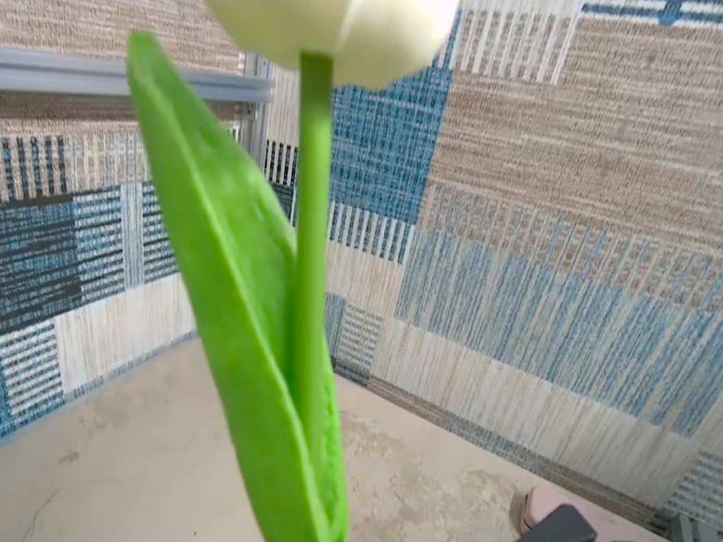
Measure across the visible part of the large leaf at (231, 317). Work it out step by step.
Actual span ≈ 1.6 cm
Endpoints: (199, 328), (291, 299)
Span in the image = √((291 - 199)² + (328 - 299)²) = 96 px
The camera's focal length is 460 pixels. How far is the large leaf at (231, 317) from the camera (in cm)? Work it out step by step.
Depth = focal length · actual span / span in the image = 460 · 1.6 / 96 = 7.7 cm
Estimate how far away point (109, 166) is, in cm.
58.1
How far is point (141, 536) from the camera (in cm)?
46.3
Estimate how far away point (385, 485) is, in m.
0.568
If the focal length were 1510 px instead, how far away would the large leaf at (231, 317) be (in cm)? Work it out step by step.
Depth = focal length · actual span / span in the image = 1510 · 1.6 / 96 = 25.2 cm
